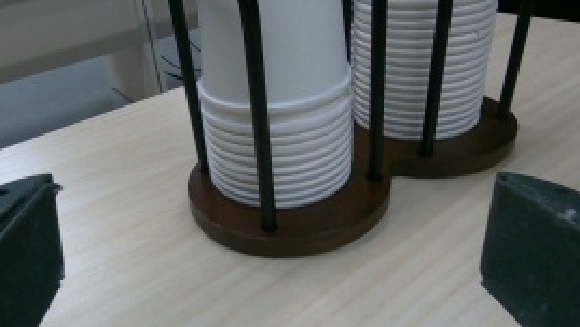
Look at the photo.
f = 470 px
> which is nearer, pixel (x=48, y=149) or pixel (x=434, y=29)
pixel (x=434, y=29)
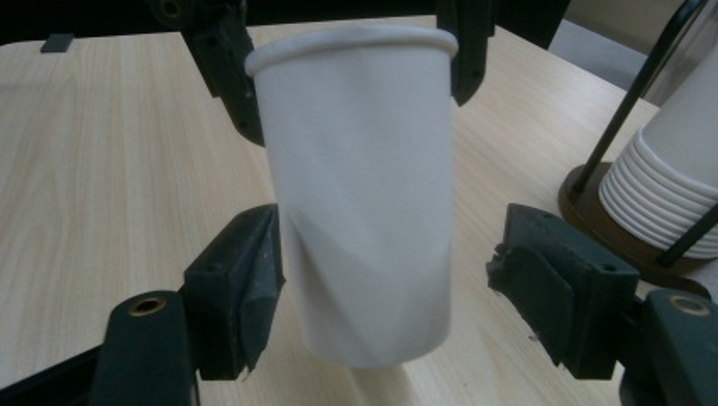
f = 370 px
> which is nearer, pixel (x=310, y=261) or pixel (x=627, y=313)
pixel (x=627, y=313)
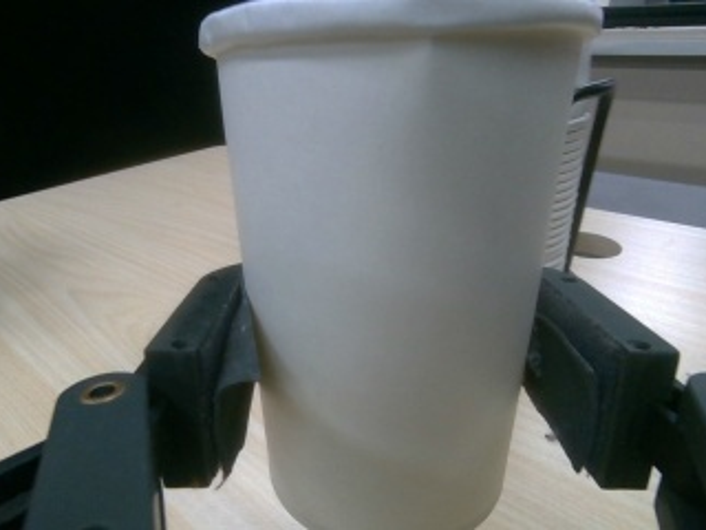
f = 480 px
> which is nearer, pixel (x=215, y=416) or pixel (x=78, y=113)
pixel (x=215, y=416)
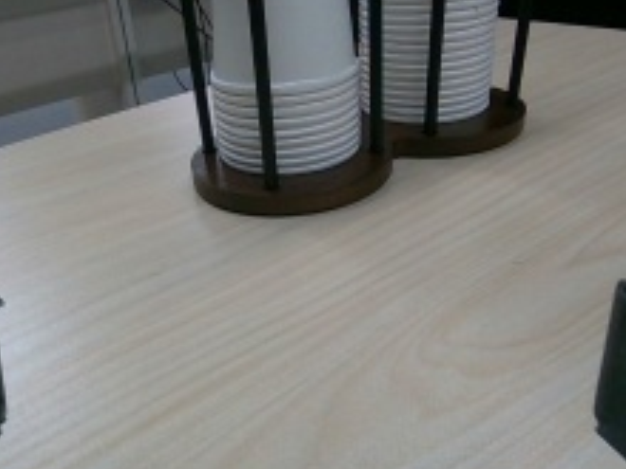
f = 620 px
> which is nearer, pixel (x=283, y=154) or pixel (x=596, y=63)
pixel (x=283, y=154)
